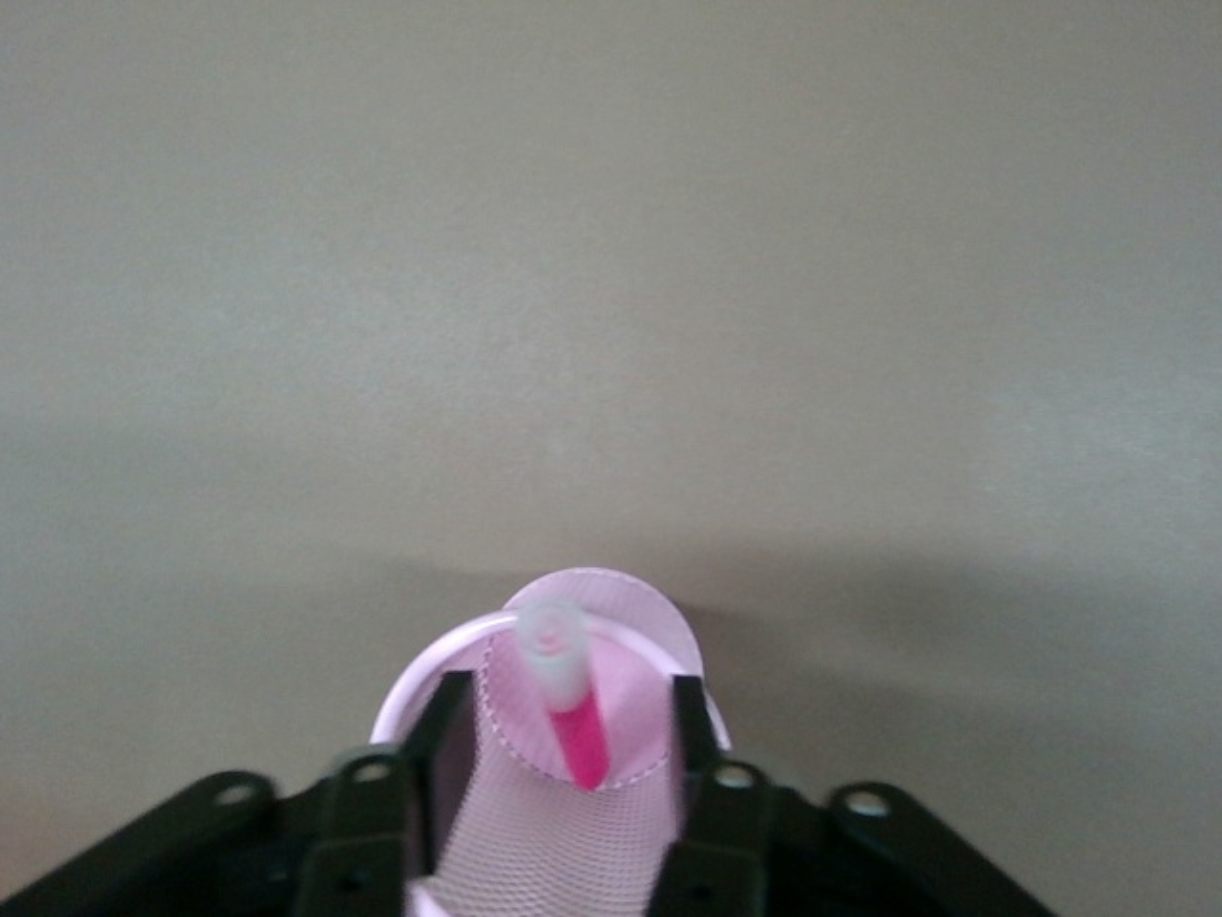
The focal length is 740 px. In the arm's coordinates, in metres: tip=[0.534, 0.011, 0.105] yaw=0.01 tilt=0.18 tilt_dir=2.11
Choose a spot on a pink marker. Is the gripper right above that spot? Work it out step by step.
Pink marker: pixel (577, 726)
Spot straight below the gripper: (589, 708)
Error right in the picture ~ -0.005 m
Error up in the picture ~ -0.009 m
Picture right, in the arm's axes = (cos(yaw), sin(yaw)) = (cos(0.01), sin(0.01)) = (1.000, 0.010)
Picture up, in the arm's axes = (-sin(yaw), cos(yaw)) = (-0.010, 1.000)
Move = error right * picture right + error up * picture up = -0.005 * (1.000, 0.010) + (-0.009) * (-0.010, 1.000) = (-0.005, -0.009) m
New position = tip + move = (0.534, 0.011) + (-0.005, -0.009) = (0.529, 0.002) m
Distance to move = sqrt((-0.005)**2 + (-0.009)**2) = 0.010 m
Lined up (within 0.02 m)? 0.010 < 0.02, so yes
